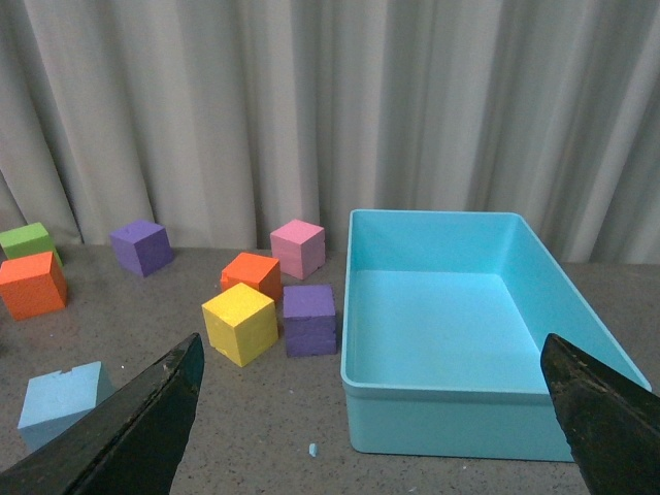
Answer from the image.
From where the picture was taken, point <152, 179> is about 0.67 m away.
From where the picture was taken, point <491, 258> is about 0.62 m away.
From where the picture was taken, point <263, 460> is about 0.37 m away.
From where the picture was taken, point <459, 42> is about 0.56 m away.
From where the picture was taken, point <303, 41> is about 0.55 m away.
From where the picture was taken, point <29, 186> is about 0.65 m away.
